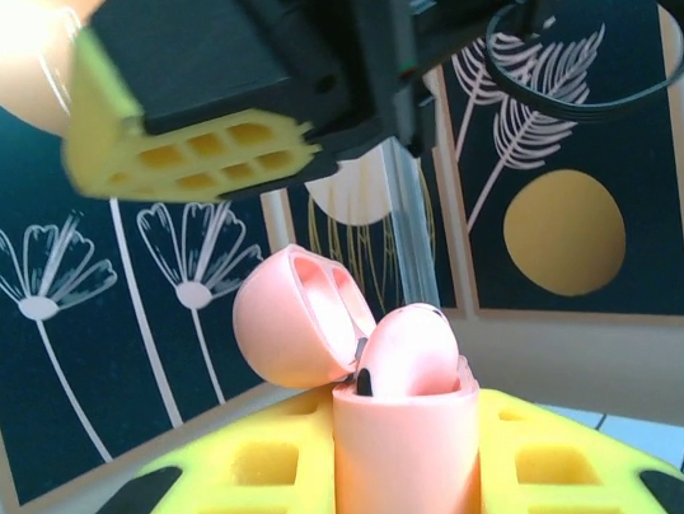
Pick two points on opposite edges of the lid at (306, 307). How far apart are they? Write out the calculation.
Physical size ~ 2.5 cm
Opposite edges: (272, 383), (329, 260)
Size in pixels = sqrt((329 - 272)**2 + (383 - 260)**2) = 136 px
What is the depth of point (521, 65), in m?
0.706
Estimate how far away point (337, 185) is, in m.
0.758
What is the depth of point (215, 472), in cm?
6.1
